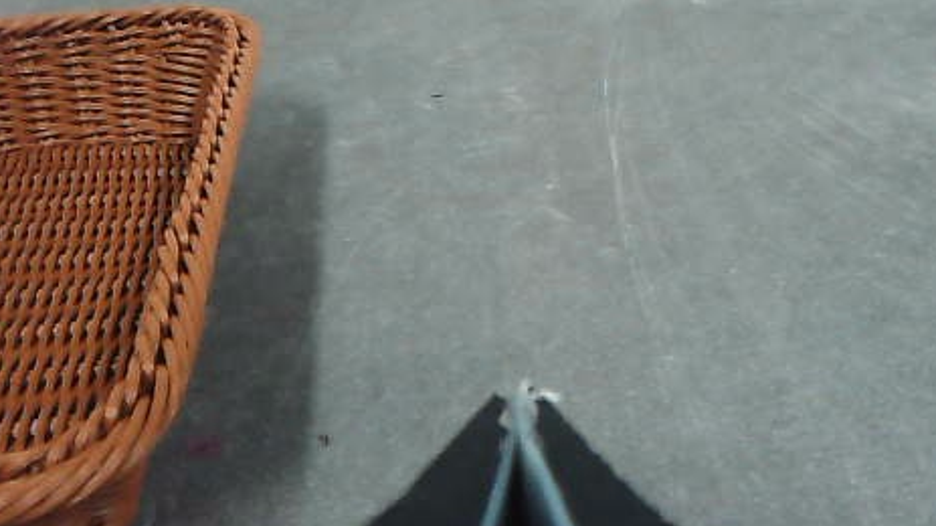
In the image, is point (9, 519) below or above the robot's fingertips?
Below
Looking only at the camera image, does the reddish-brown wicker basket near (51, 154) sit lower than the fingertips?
No
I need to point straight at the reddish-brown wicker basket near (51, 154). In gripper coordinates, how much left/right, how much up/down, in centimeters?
Left 21.1 centimeters, down 4.1 centimeters
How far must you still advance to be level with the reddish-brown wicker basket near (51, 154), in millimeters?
279 millimeters
